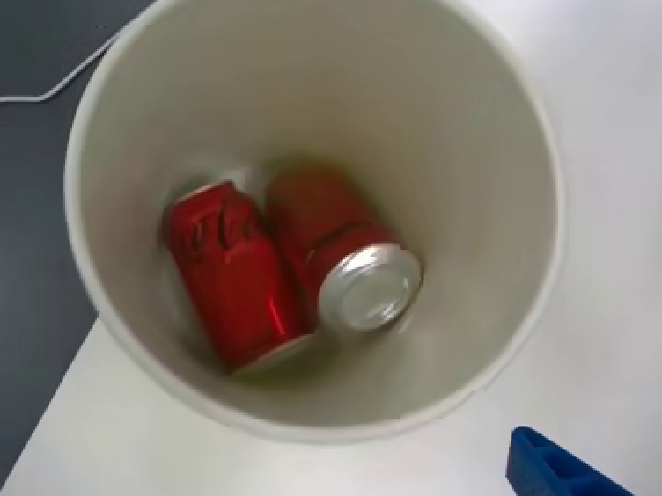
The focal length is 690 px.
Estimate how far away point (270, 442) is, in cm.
49.3
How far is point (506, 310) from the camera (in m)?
0.292
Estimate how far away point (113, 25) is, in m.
1.371
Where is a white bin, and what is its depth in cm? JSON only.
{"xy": [328, 76], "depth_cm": 36.7}
